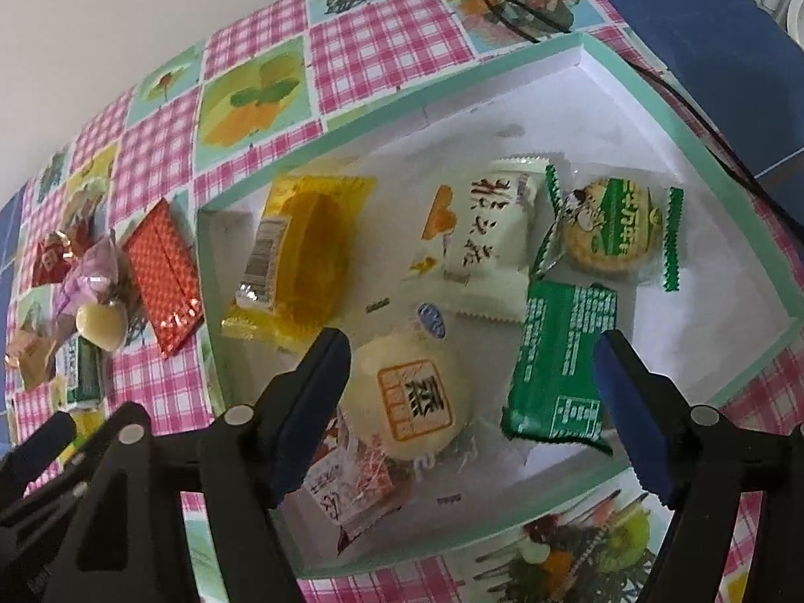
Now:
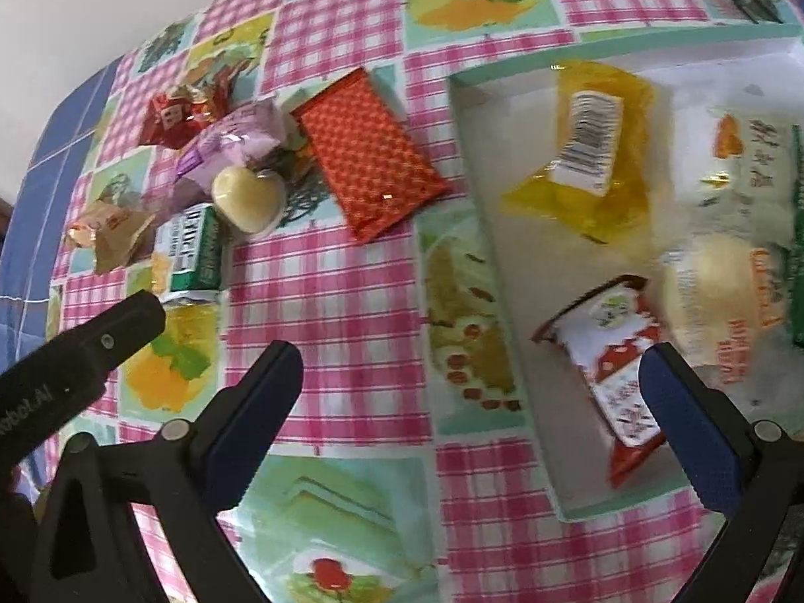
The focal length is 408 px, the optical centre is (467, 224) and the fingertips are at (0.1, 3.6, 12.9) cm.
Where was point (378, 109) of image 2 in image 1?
[170, 241]
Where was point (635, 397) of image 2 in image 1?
[329, 487]
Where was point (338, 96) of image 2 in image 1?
[148, 229]
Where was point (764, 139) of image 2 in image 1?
[489, 200]
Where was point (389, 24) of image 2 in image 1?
[186, 147]
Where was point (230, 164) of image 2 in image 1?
[86, 300]
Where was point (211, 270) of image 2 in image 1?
[90, 384]
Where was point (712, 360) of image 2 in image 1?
[354, 472]
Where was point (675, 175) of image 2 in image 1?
[395, 261]
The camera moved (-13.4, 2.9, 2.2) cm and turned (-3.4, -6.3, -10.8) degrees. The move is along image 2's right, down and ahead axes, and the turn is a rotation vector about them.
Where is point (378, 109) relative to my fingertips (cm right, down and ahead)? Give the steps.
In image 1: (170, 241)
Lens distortion: too large to triangulate
Depth by eye ≈ 24.4 cm
Right of the camera ≈ -5.6 cm
Down from the camera ≈ -7.2 cm
Offset = (right, down, depth) - fingertips = (-5.6, -7.2, 24.4) - (0.1, 3.6, 12.9) = (-5.7, -10.8, 11.5) cm
Between the fingers? no
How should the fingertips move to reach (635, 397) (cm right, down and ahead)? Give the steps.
In image 1: (329, 487)
Lens distortion: too large to triangulate
Depth by eye ≈ 14.4 cm
Right of the camera ≈ 6.8 cm
Down from the camera ≈ 7.0 cm
Offset = (right, down, depth) - fingertips = (6.8, 7.0, 14.4) - (0.1, 3.6, 12.9) = (6.7, 3.4, 1.5) cm
Between the fingers? no
